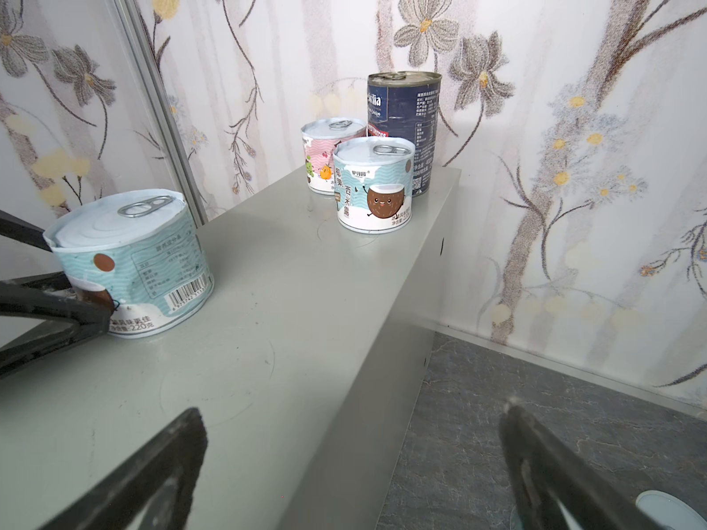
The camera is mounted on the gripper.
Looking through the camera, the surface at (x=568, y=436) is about 47.5cm away.
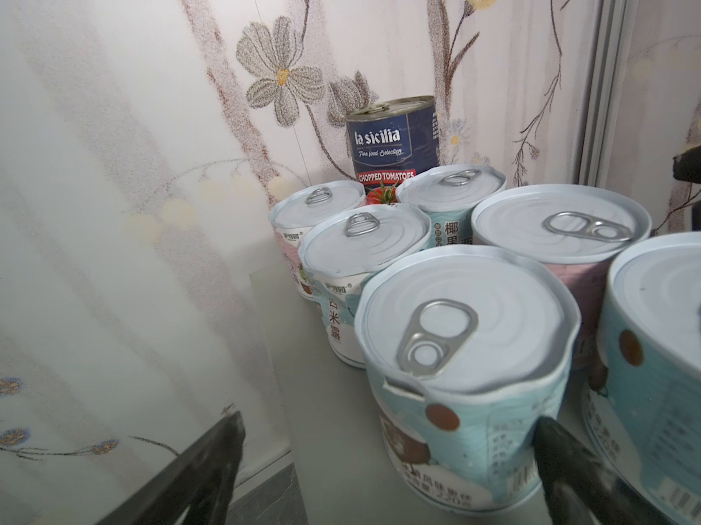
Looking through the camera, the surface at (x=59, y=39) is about 28.4cm away.
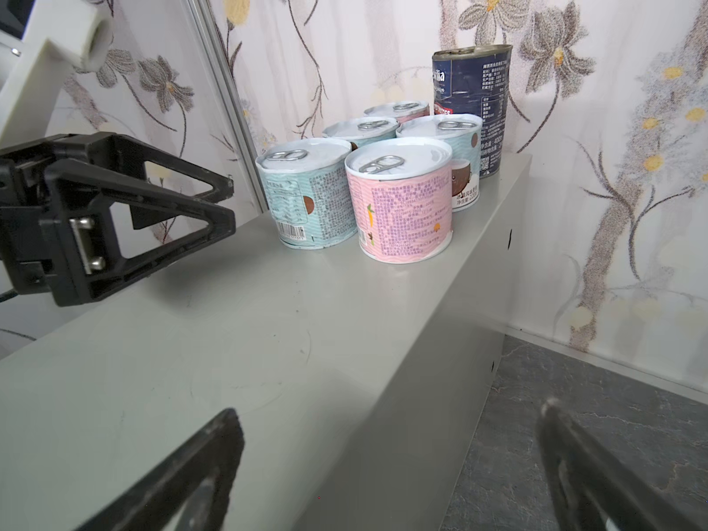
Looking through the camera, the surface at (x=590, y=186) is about 40.6cm away.
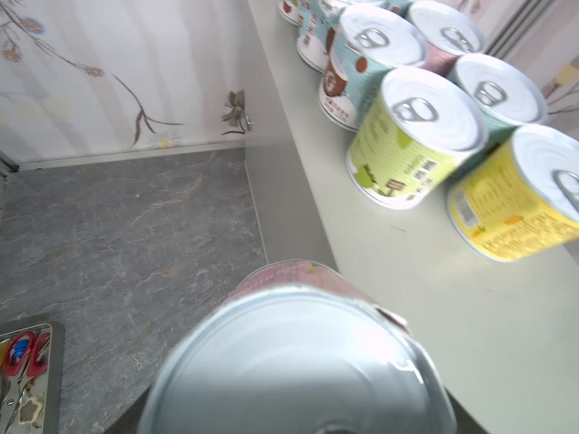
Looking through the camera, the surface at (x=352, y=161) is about 19.4cm away.
